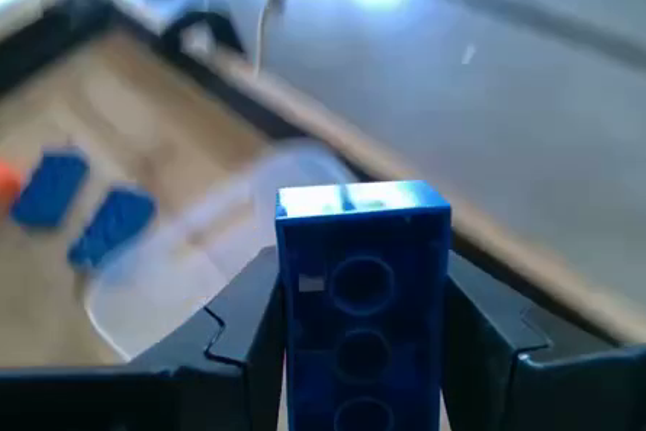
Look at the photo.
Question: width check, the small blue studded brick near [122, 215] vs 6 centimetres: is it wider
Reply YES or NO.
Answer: NO

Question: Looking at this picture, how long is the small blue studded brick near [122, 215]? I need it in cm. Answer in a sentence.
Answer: The span of the small blue studded brick near [122, 215] along its longest direction is 6 centimetres.

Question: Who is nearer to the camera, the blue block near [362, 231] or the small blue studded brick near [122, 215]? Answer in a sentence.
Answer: The blue block near [362, 231] and the small blue studded brick near [122, 215] differ in depth, and the closer of them is the blue block.

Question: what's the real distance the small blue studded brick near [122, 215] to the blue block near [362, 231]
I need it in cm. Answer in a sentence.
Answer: Taking depth into account, the small blue studded brick near [122, 215] and the blue block near [362, 231] are 28 centimetres apart.

